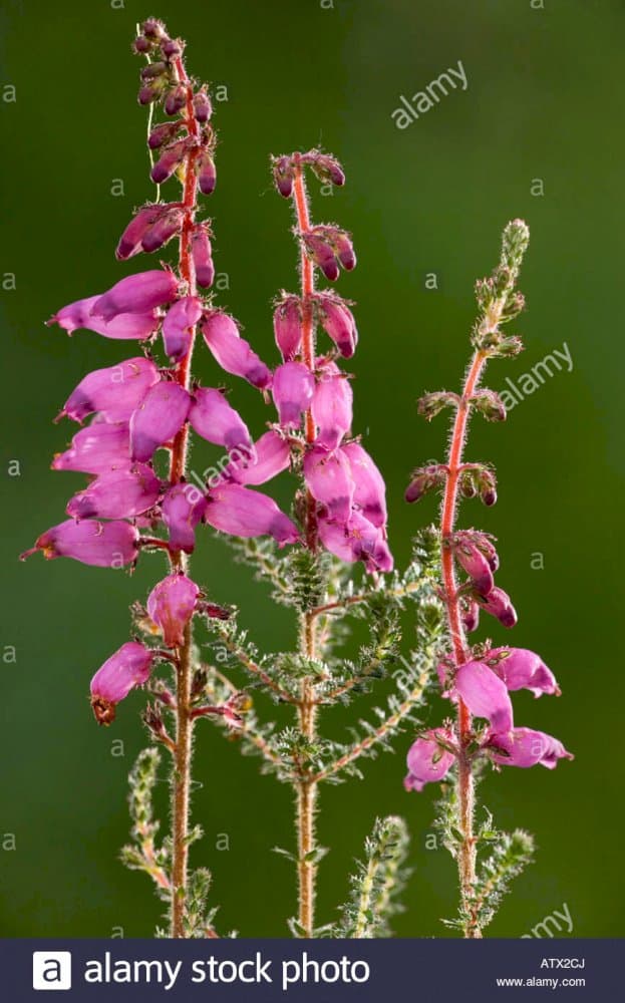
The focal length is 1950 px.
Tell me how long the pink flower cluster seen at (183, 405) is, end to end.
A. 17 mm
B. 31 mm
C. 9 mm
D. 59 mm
D. 59 mm
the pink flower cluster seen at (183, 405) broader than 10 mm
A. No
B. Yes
B. Yes
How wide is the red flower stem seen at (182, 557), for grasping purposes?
1 mm.
